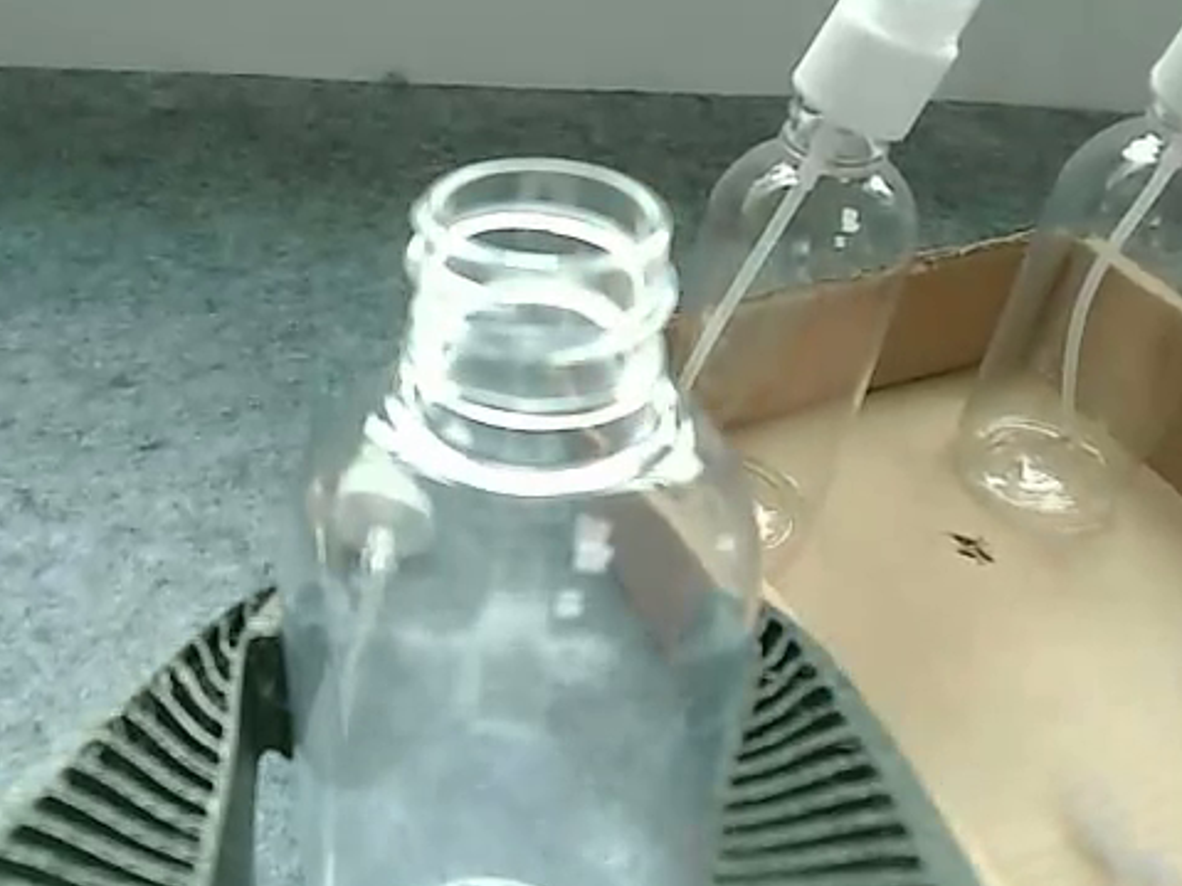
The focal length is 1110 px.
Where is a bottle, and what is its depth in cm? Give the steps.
Position in the image: (803, 243)
Edges: (730, 168), (916, 233)
Span in the image = √((916 − 730)² + (233 − 168)²) = 197 px
Real span ≈ 3.7 cm
Distance from the camera = focal length × real span ÷ span in the image = 1110 × 3.7 ÷ 197 = 20.8 cm
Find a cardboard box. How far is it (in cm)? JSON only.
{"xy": [1037, 667], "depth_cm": 24.5}
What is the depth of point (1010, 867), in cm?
21.0
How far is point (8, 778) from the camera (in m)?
0.218
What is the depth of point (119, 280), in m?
0.342
